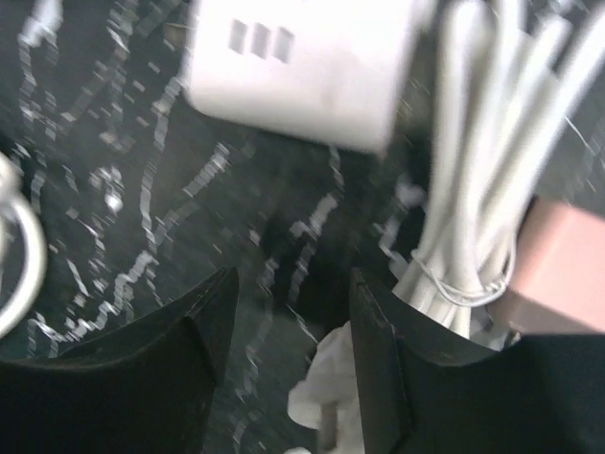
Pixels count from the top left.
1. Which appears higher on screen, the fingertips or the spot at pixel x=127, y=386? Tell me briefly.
The fingertips are higher in the picture.
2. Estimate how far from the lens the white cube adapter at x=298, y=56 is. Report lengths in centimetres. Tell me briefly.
Approximately 10.6cm.
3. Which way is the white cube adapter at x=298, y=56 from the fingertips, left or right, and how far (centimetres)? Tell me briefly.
Probably 0.5cm to the right.
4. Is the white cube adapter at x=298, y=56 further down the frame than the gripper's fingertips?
No.
